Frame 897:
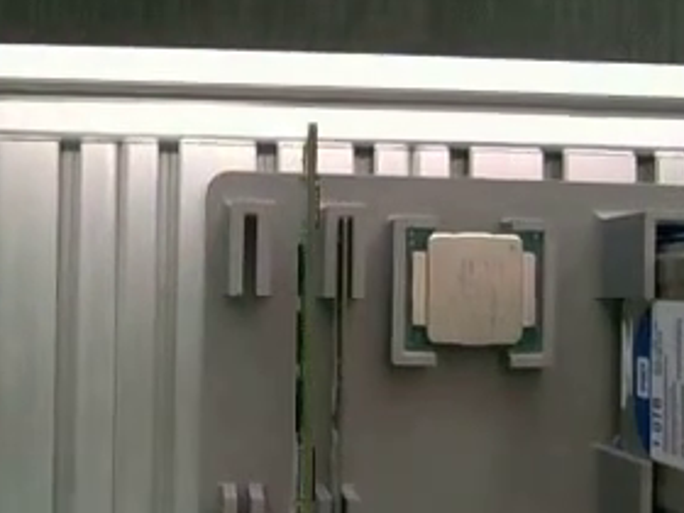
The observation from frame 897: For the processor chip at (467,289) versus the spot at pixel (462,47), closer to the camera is the processor chip at (467,289).
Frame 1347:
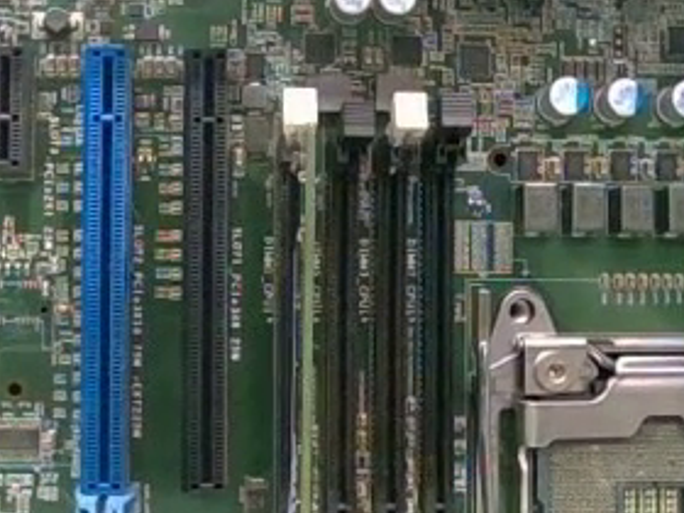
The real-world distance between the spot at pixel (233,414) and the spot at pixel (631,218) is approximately 9.4 cm.
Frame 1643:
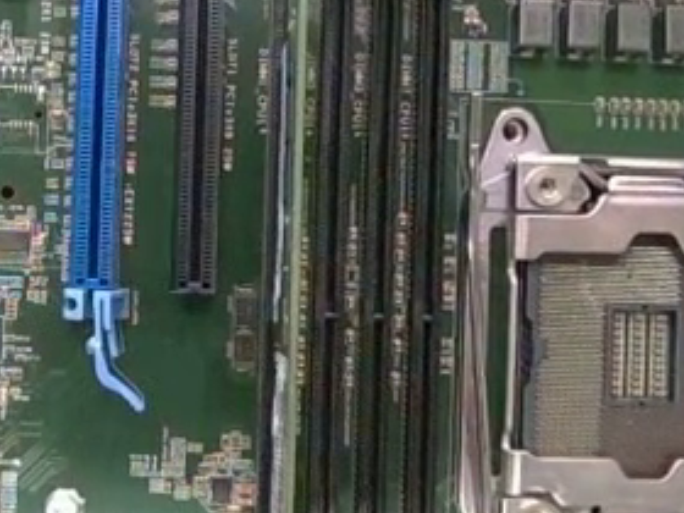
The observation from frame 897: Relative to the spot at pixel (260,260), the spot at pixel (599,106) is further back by 5.9 cm.
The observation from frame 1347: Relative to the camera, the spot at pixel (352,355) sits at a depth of 20.3 cm.
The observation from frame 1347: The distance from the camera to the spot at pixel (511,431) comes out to 20.7 cm.
